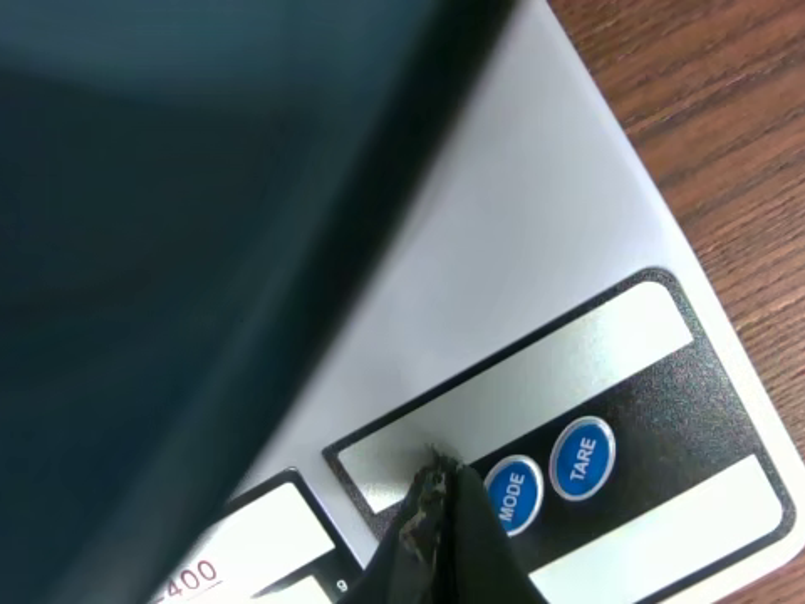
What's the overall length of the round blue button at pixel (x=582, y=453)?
1.6 cm
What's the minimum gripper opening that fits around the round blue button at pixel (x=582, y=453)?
1.1 cm
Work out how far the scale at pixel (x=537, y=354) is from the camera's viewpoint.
9.5 cm
